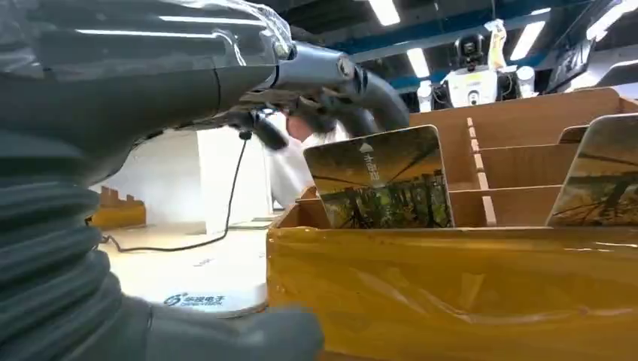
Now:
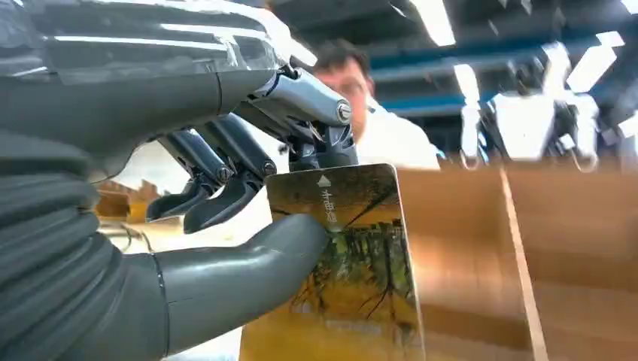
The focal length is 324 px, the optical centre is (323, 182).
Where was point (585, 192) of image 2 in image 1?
[523, 118]
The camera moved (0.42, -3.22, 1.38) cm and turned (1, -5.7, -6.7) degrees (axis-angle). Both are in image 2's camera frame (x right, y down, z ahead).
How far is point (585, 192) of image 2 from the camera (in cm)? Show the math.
In image 1: (523, 118)
Lens distortion: small
Corrected for the turn = (523, 118) rotated by (-1, 5.7, 6.7) degrees = (576, 147)
Parallax in y = 147 - 192 = -45 px
Pixels from centre = 147 - 182 = -35 px
Depth = (focal length * move down - pixels from centre * move ahead) / parallax = (324 * (-3.22) - (-35) * 1.38) / (-45) = (-1043.28 - (-48.3)) / (-45) = -994.98 / (-45) = 22.1 cm
